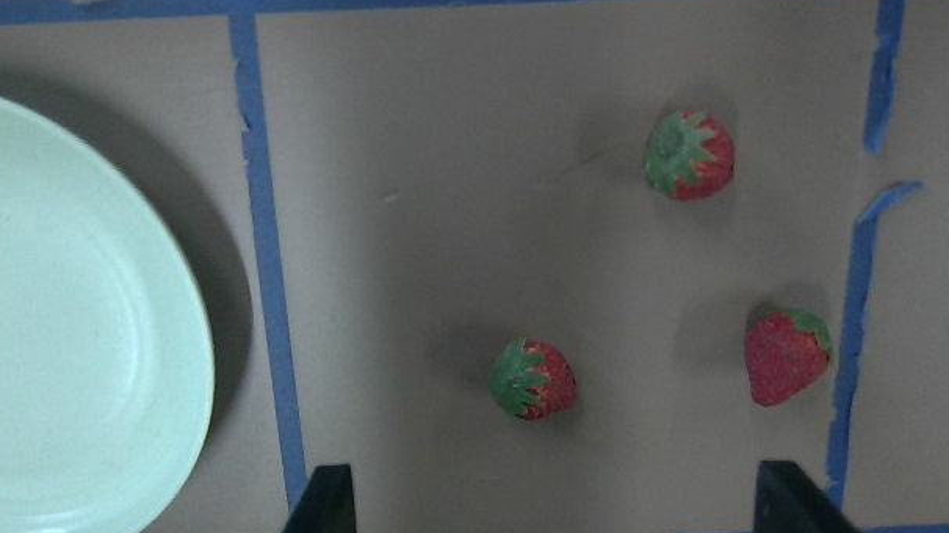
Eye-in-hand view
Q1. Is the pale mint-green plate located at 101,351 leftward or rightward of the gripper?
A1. Left.

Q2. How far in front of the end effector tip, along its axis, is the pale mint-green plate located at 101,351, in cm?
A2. 13.3 cm.

